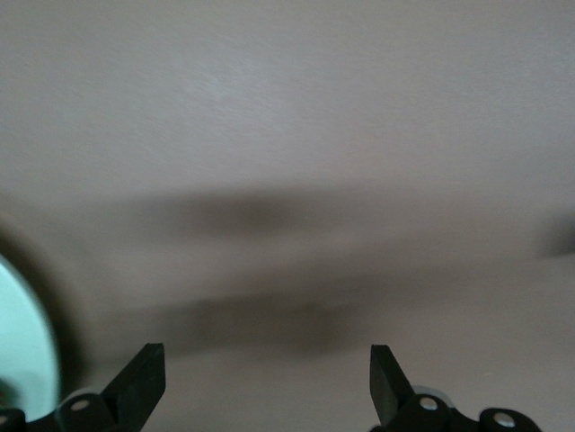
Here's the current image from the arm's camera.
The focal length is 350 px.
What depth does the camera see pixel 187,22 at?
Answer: About 191 mm from the camera.
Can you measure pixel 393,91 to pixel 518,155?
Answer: Straight line: 97 mm.
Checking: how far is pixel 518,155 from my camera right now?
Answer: Roughly 229 mm from the viewpoint.
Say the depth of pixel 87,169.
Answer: Estimated at 198 mm.
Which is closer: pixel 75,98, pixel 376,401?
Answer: Looks like pixel 376,401.
